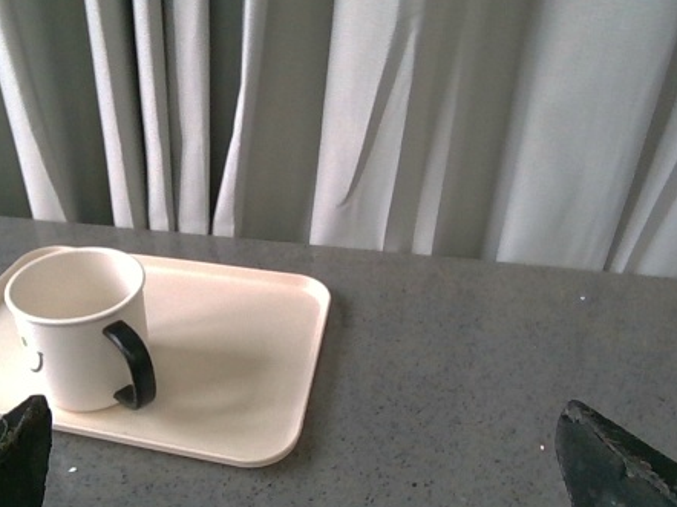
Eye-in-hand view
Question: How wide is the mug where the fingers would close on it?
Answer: 8.2 cm

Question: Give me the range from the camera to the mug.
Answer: 45.4 cm

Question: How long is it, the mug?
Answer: 11.9 cm

